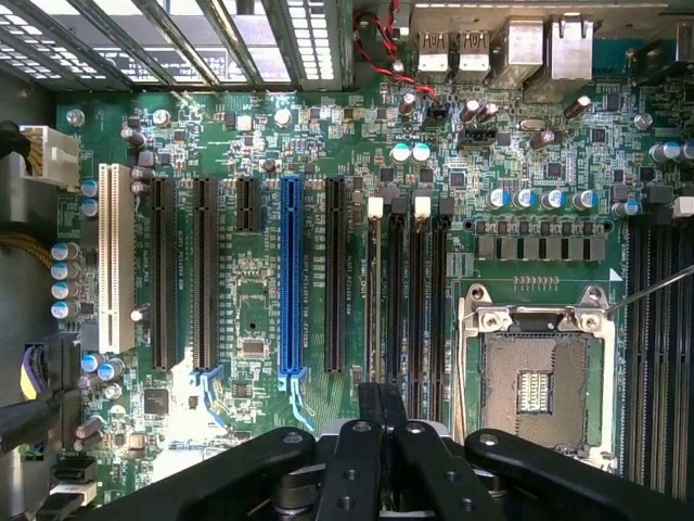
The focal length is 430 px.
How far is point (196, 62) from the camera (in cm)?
17.5
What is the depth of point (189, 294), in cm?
20.5
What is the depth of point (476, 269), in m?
0.203
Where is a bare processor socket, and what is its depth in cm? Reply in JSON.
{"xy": [534, 381], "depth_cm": 20.2}
